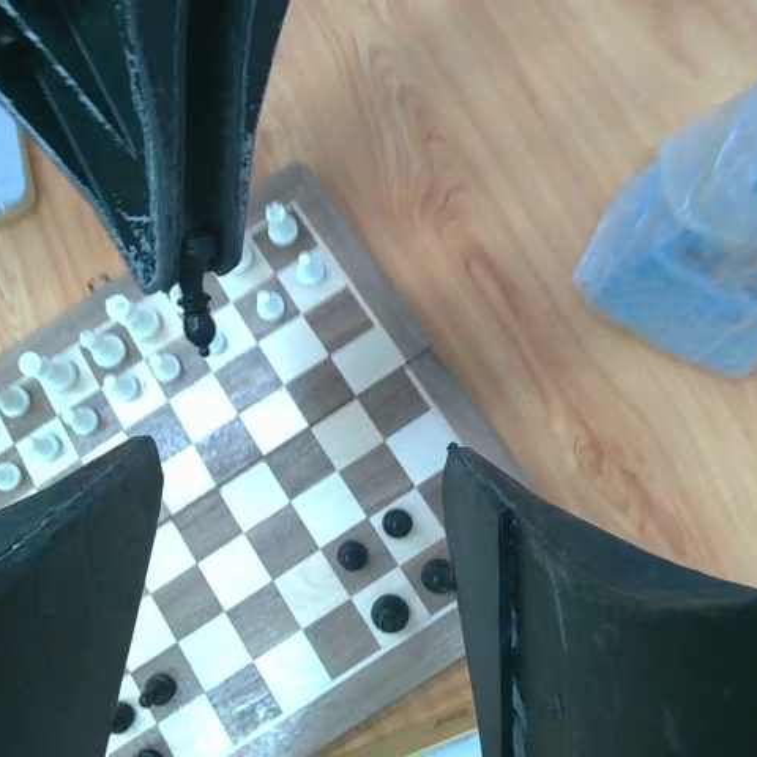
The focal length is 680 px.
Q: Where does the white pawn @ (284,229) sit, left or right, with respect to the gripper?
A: left
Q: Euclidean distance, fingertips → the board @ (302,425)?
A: 22.9 cm
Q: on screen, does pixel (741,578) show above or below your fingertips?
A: below
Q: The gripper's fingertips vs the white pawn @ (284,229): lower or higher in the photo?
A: lower
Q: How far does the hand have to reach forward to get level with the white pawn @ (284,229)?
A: 23.7 cm
